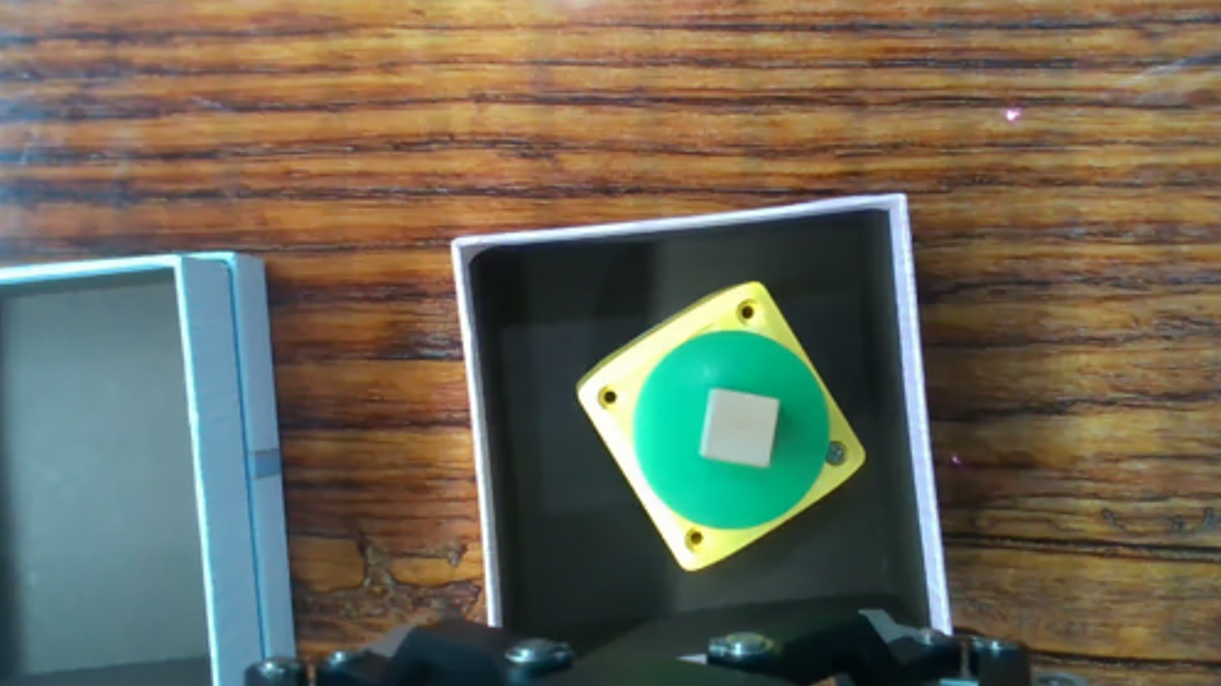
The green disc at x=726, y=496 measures 5.7 centimeters across.
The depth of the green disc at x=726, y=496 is 31.6 centimeters.
